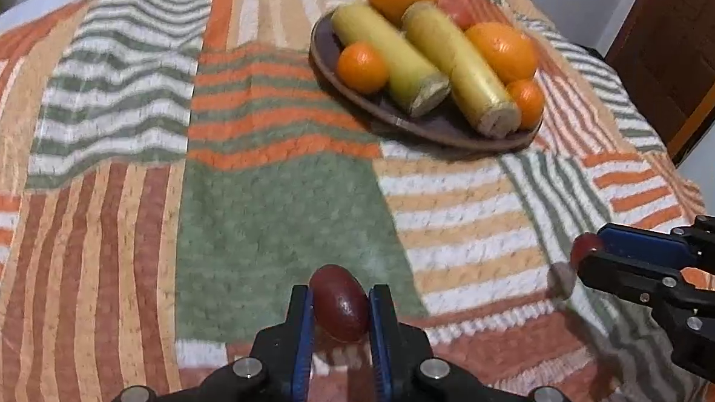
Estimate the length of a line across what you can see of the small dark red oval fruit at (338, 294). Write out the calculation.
Actual size ≈ 2.8 cm
Endpoints: (334, 265), (346, 344)
Apparent size = √((346 - 334)² + (344 - 265)²) = 80 px
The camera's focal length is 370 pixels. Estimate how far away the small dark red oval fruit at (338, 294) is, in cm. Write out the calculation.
Depth = focal length × actual size / apparent size = 370 × 2.8 / 80 = 12.9 cm
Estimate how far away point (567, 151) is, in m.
0.275
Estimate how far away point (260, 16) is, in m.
0.293
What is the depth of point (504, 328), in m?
0.157
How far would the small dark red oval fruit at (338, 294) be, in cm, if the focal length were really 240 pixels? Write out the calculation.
Depth = focal length × actual size / apparent size = 240 × 2.8 / 80 = 8.4 cm
